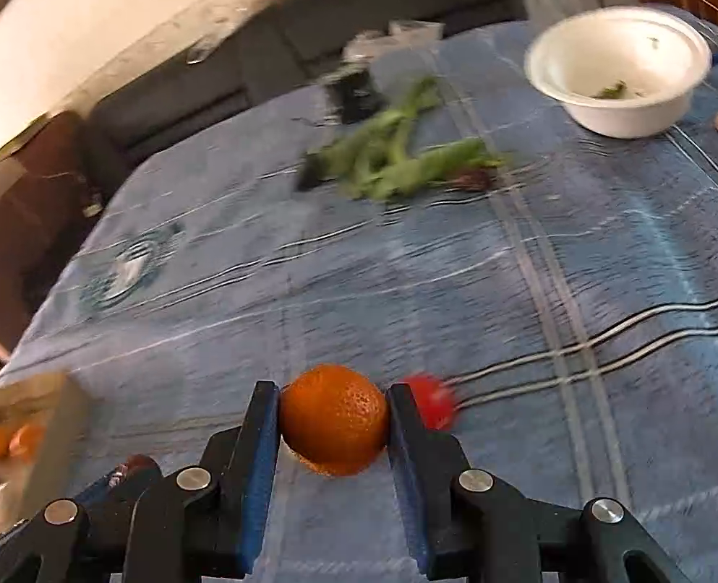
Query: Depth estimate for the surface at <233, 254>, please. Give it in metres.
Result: 0.373 metres
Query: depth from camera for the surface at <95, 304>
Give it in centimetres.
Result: 42.5 centimetres
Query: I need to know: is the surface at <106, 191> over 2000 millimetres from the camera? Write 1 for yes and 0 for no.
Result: 0
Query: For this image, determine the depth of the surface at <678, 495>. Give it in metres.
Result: 0.128 metres
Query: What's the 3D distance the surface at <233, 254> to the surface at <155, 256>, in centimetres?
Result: 12.6 centimetres
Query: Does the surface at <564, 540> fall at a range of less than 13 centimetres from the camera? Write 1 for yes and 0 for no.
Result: 1
